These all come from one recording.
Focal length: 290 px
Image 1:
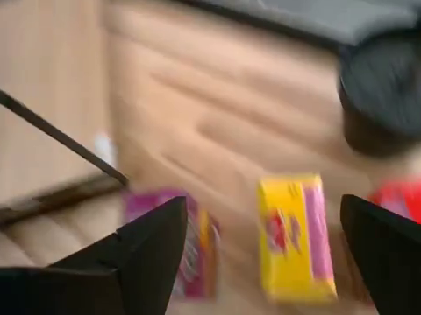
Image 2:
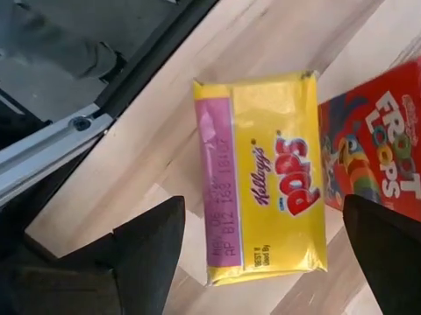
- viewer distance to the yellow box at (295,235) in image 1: 0.16 m
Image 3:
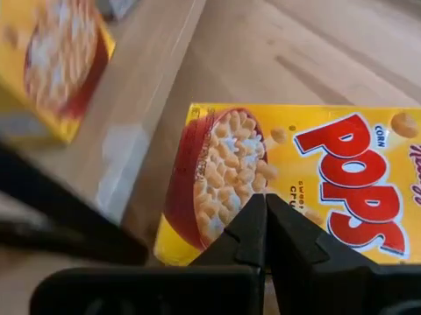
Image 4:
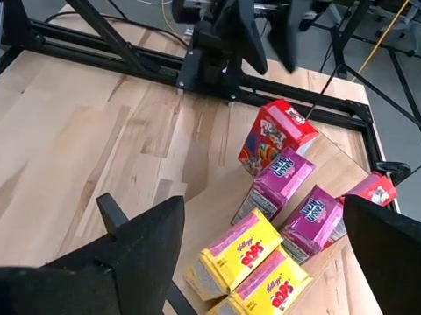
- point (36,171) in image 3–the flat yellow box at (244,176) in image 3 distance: 0.07 m
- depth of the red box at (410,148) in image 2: 0.10 m
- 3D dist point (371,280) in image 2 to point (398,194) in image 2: 0.05 m
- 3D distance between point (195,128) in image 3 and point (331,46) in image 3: 0.12 m
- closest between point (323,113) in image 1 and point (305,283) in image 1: point (305,283) in image 1
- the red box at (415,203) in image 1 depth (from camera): 0.15 m
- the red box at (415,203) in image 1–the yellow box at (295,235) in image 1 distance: 0.07 m
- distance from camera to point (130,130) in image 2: 0.22 m
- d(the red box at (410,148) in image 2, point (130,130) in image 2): 0.18 m
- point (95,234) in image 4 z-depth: 0.40 m
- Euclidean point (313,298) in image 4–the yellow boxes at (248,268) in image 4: 0.22 m
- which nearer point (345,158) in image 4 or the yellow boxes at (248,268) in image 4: the yellow boxes at (248,268) in image 4
